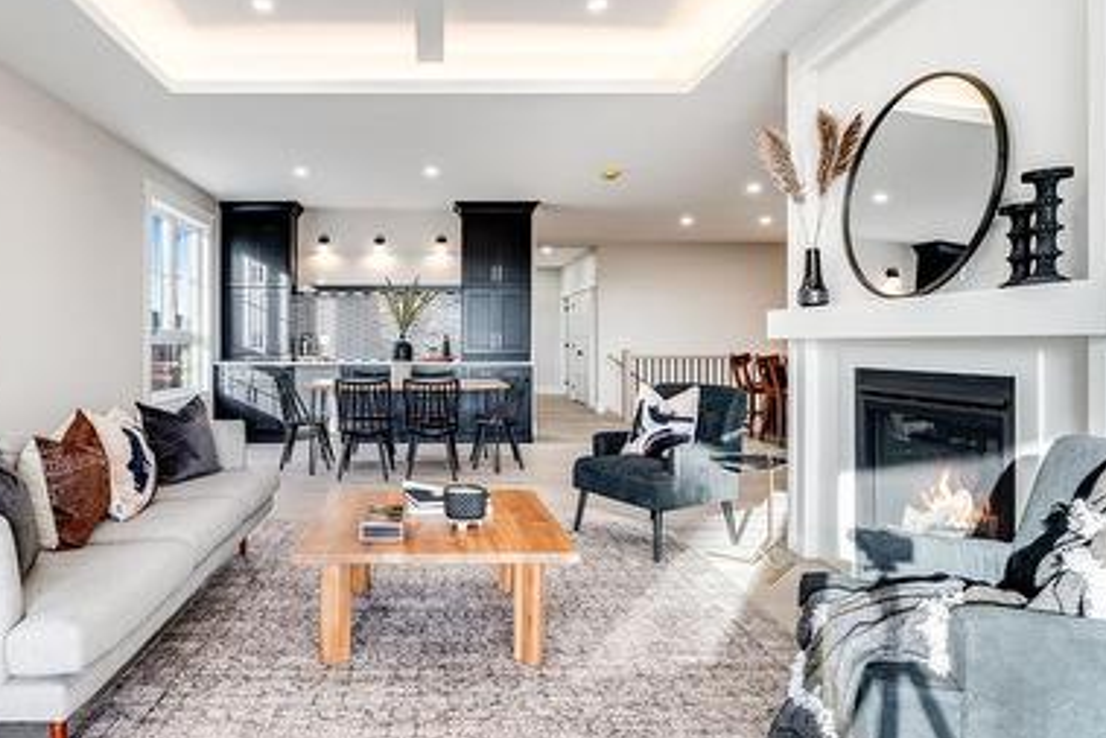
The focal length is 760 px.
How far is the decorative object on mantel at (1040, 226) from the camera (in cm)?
228.9
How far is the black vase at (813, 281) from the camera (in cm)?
364.8
